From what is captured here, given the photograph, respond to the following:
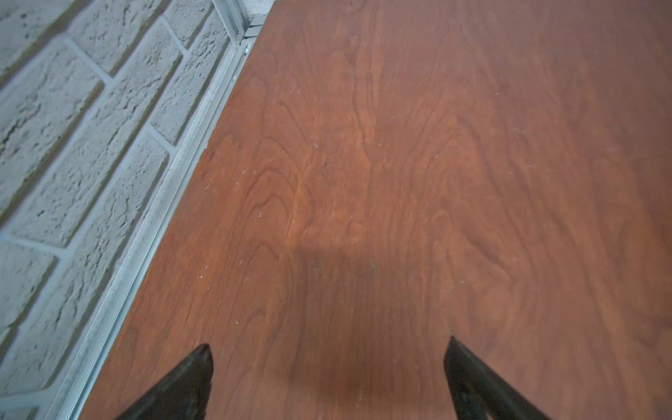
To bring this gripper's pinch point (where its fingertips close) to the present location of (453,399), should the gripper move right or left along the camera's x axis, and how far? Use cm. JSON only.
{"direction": "right", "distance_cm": 4.6}

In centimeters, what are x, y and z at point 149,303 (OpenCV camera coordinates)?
(-15.5, 6.9, 20.2)

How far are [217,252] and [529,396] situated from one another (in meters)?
0.235

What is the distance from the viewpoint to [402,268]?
174mm

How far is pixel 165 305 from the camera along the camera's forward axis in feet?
0.652

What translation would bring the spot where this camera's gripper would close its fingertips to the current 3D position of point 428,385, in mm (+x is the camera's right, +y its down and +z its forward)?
(60, 44, 49)

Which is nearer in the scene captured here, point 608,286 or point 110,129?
point 608,286

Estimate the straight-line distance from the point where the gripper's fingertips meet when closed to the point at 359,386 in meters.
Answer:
0.076

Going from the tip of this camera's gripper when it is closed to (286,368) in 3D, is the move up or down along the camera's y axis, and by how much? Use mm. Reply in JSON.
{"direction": "down", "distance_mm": 45}

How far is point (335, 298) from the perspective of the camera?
6.85 inches

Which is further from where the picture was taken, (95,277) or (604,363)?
(95,277)

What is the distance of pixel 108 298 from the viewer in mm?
228

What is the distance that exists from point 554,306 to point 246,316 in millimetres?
209

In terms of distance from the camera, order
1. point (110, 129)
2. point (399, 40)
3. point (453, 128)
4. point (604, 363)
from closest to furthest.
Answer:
1. point (604, 363)
2. point (453, 128)
3. point (110, 129)
4. point (399, 40)

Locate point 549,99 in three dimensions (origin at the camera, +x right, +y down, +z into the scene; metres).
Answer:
(0.196, -0.099, 0.211)

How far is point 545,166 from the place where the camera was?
18.7 centimetres

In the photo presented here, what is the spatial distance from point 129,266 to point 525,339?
1.114ft

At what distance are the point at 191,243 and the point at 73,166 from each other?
12.1 centimetres

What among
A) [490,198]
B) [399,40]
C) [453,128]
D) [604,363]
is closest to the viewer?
[604,363]

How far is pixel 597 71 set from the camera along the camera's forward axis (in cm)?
21.5

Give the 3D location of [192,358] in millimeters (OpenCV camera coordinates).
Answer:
(-48, 46, 83)

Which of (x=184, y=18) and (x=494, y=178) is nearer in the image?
(x=494, y=178)

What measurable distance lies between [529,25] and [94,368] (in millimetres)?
526

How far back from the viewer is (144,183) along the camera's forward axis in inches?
10.64

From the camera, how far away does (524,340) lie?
143mm

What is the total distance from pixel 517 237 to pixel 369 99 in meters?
0.181

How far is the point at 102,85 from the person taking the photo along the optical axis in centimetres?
23.1
